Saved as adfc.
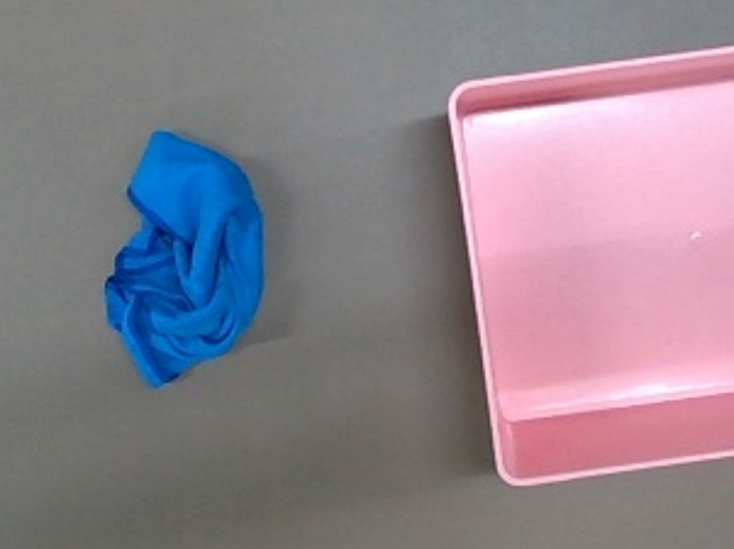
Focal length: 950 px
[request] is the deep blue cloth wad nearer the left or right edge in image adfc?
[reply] Left.
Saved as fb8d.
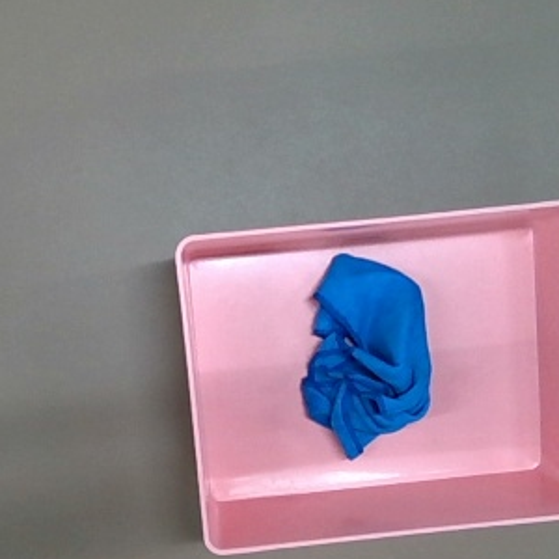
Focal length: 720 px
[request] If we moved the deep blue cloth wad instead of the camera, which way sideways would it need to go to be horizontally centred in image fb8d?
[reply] Left.
